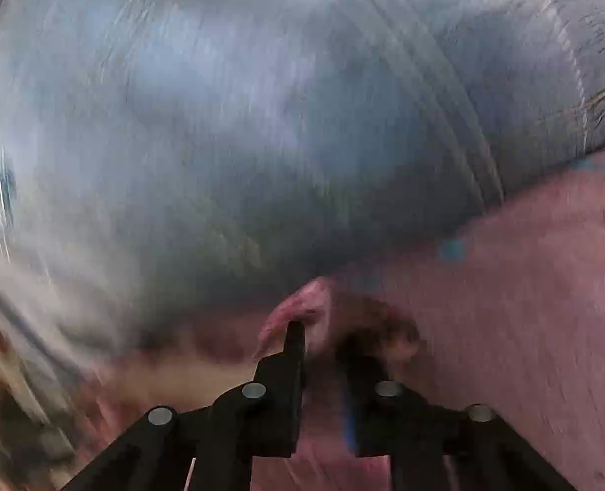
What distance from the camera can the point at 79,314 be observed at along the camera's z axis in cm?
30.1

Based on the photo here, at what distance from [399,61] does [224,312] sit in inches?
8.91

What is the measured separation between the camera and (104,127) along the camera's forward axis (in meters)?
0.154

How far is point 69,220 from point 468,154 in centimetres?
30.0

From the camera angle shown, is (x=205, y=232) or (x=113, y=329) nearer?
(x=205, y=232)

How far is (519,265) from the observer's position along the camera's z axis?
0.427 feet

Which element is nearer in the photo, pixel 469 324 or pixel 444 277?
pixel 469 324

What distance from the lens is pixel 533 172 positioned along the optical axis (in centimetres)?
14.2

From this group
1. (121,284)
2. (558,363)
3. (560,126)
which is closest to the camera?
(558,363)

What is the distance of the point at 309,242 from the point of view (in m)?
0.198

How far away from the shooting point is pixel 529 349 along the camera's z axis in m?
0.104

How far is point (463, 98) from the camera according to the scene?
4.95 inches

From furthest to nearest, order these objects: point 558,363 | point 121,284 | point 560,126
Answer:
point 121,284 → point 560,126 → point 558,363

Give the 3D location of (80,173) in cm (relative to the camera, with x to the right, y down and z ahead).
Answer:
(-16.3, -5.3, 17.7)

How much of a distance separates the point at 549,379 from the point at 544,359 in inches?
0.40

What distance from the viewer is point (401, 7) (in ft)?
0.339

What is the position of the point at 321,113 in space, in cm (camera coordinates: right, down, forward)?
(0.9, -6.6, 14.3)

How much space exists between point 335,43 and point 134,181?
0.148 meters

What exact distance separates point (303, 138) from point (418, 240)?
99mm

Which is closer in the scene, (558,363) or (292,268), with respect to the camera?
(558,363)

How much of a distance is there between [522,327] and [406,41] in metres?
0.145

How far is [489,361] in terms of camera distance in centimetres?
11.5

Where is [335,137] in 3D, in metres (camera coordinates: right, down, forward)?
(0.017, -0.056, 0.151)
